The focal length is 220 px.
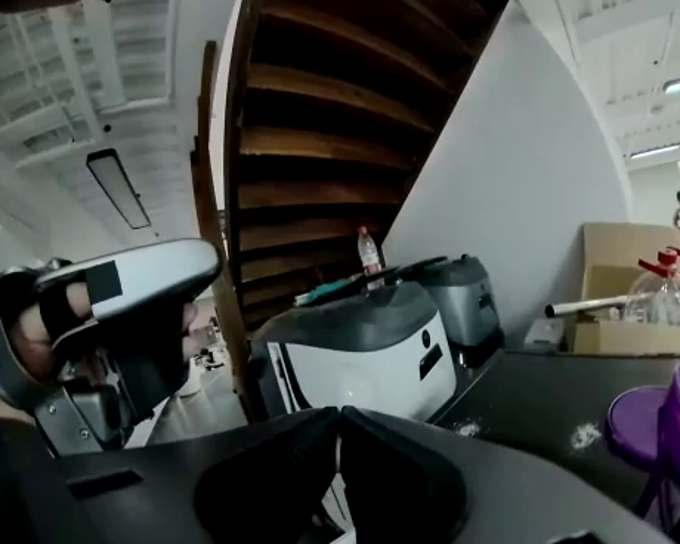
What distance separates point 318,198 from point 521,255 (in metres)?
1.23

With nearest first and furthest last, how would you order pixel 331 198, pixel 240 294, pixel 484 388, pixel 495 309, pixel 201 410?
pixel 484 388
pixel 495 309
pixel 331 198
pixel 240 294
pixel 201 410

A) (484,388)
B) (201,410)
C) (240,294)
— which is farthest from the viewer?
(201,410)

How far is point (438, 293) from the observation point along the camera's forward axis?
993 mm

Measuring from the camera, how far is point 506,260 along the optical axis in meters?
1.18

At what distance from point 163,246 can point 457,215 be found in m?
1.58

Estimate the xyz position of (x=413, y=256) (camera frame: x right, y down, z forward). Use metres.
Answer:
(0.574, -0.129, 1.722)

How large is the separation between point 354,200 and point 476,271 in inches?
33.38

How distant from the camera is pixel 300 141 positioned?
1.02 m

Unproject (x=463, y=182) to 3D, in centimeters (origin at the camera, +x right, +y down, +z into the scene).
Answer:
(77.3, -58.2, 129.1)

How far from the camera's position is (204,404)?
8.230ft

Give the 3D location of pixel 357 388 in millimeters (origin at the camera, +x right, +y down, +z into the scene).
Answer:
(39, 265, 468)

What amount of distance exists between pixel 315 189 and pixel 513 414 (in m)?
1.32

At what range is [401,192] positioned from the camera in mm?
1645

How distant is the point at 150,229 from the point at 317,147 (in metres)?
3.04

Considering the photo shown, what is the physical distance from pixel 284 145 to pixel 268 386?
1022 mm

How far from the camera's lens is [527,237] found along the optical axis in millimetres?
1064

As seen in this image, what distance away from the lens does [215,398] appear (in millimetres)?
2681

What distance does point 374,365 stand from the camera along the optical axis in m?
0.46

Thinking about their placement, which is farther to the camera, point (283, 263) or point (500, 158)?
point (283, 263)

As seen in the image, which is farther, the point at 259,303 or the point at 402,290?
the point at 259,303

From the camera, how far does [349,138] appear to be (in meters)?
1.19

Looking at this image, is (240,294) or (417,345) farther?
(240,294)
